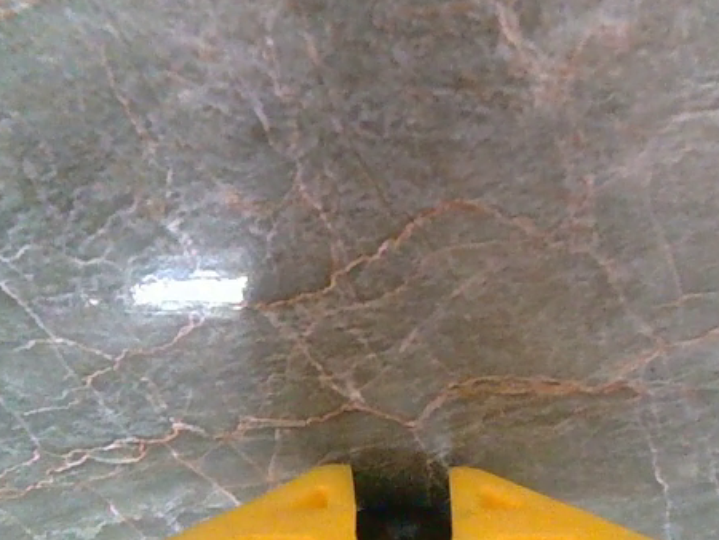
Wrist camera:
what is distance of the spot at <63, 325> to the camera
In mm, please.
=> about 84 mm
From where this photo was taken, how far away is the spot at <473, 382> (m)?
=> about 0.082 m
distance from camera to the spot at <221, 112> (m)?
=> about 0.067 m
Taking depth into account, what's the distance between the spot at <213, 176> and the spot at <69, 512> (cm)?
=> about 6.6 cm
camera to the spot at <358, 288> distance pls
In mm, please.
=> about 76 mm
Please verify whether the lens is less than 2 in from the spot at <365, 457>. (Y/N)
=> N
